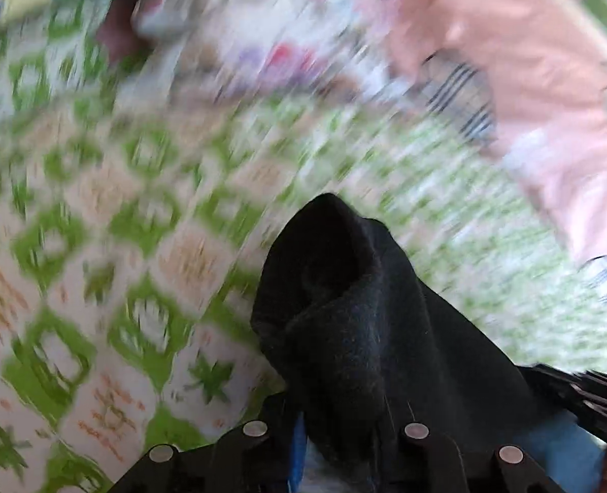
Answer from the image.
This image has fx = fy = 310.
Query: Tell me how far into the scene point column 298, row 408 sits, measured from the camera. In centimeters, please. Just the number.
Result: 8.6
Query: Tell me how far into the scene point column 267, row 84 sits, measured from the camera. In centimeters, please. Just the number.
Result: 30.6
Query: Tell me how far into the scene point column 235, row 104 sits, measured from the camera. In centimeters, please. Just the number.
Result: 26.4
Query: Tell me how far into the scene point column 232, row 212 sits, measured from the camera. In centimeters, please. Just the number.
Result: 20.4
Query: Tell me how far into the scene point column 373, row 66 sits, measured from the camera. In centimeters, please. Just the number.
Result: 39.3
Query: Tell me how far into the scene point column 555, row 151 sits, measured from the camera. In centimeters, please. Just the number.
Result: 43.1
